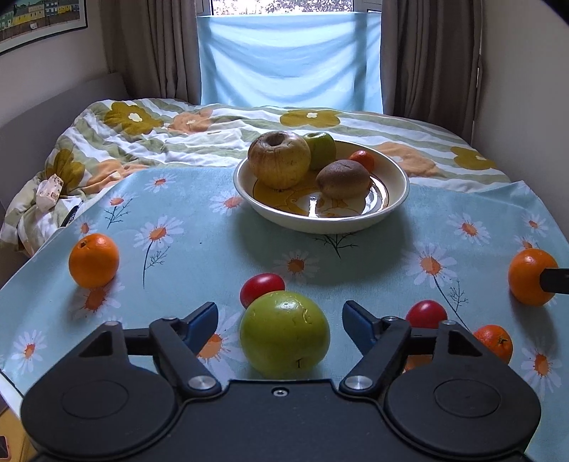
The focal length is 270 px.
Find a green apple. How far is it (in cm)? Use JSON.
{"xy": [285, 334], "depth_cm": 12.8}
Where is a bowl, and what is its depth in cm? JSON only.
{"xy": [398, 203], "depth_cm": 23.5}
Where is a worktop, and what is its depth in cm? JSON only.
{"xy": [199, 249], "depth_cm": 25.6}
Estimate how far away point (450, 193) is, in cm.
31.2
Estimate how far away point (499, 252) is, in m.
0.23
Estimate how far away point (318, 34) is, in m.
1.15
